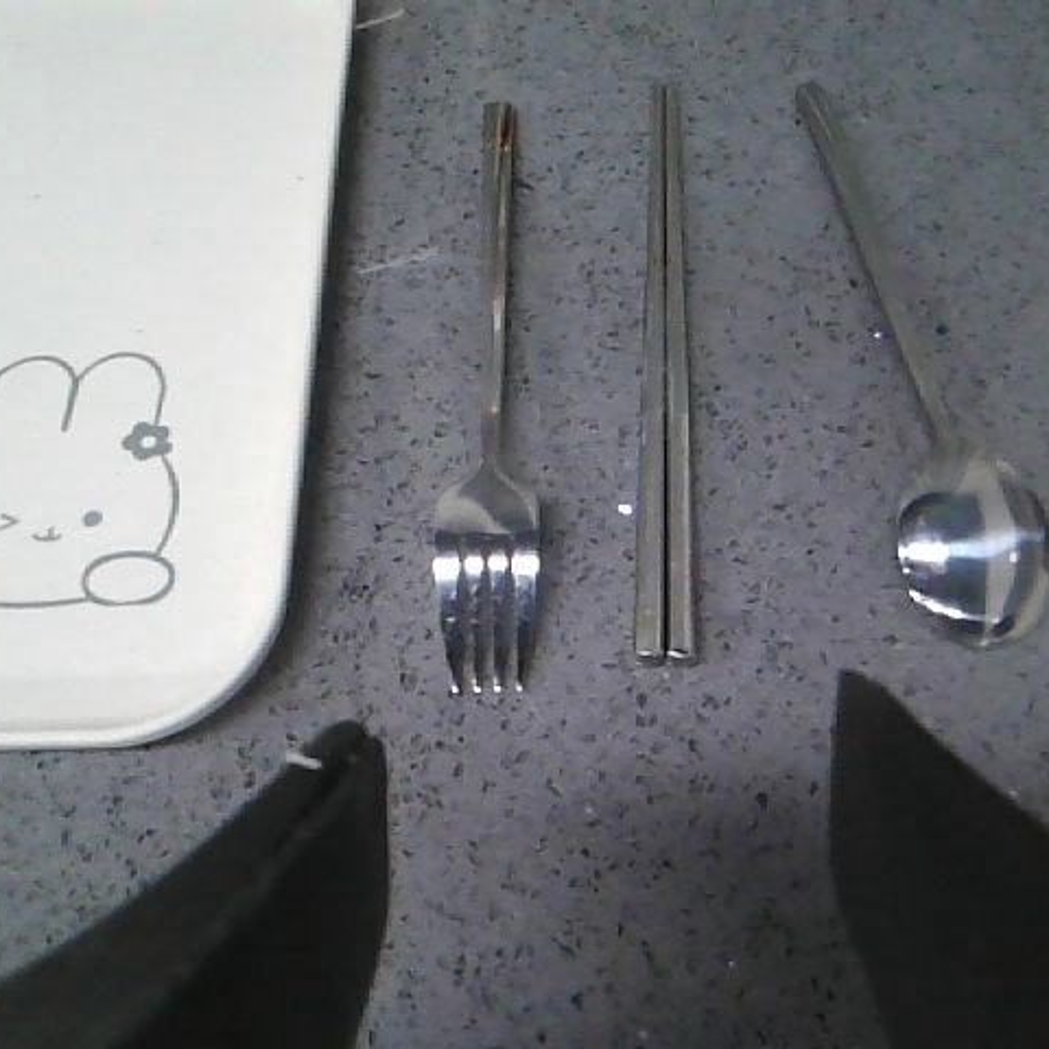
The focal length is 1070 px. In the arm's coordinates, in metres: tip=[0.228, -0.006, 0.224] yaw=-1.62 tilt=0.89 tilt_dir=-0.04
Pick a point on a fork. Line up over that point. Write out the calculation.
Fork: pixel (486, 514)
Spot straight below the gripper: (633, 951)
Gap right in the picture ≈ -0.032 m
Gap up in the picture ≈ 0.095 m
Picture right, in the arm's axes = (cos(yaw), sin(yaw)) = (cos(-1.62), sin(-1.62)) = (-0.049, -0.999)
Picture up, in the arm's axes = (-sin(yaw), cos(yaw)) = (0.999, -0.049)
Move = gap right * picture right + gap up * picture up = -0.032 * (-0.049, -0.999) + 0.095 * (0.999, -0.049) = (0.096, 0.027) m
Goal = tip + move = (0.228, -0.006) + (0.096, 0.027) = (0.324, 0.021) m
Length of the move = sqrt(0.096^2 + 0.027^2) = 0.100 m
Lined up already (within 0.02 m)? 0.100 >= 0.02, so no
